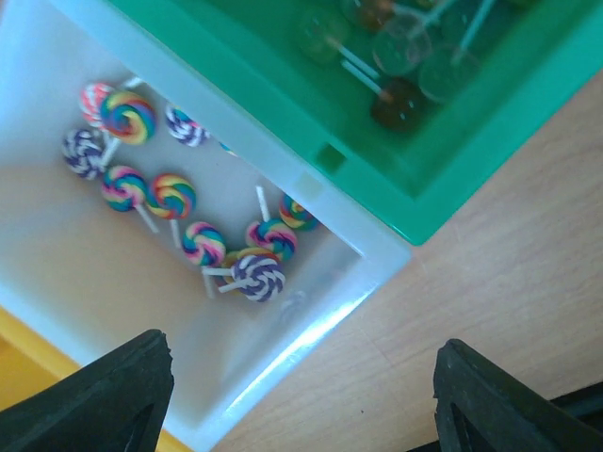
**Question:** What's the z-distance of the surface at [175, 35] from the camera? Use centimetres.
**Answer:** Estimated at 9.9cm.

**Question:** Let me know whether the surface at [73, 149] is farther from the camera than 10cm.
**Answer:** Yes

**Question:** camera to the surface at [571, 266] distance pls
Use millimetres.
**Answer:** Roughly 171mm.

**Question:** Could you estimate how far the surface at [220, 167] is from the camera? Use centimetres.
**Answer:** Roughly 18.6cm from the viewpoint.

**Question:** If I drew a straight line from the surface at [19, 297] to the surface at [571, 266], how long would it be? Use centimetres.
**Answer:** approx 23.7cm

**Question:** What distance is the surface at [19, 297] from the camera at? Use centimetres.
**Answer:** 14.0cm.

